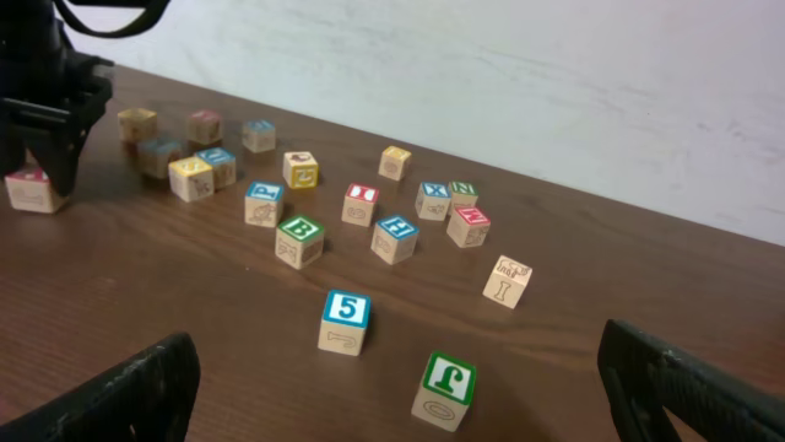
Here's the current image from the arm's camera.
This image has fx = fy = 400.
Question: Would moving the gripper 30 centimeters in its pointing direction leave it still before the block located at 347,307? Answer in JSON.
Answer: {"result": false}

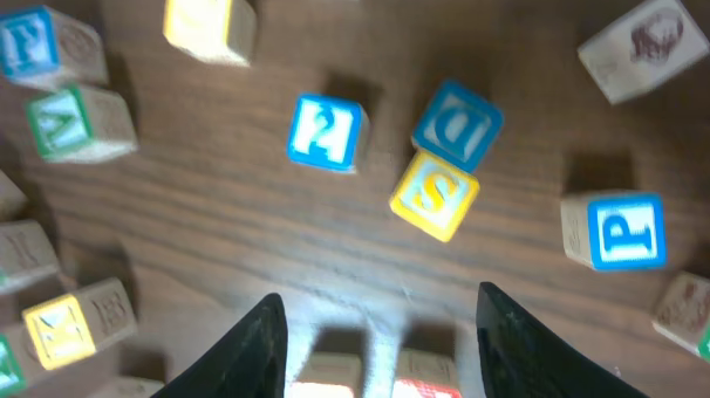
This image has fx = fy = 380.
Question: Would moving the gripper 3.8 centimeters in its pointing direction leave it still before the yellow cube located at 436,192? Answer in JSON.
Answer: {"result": true}

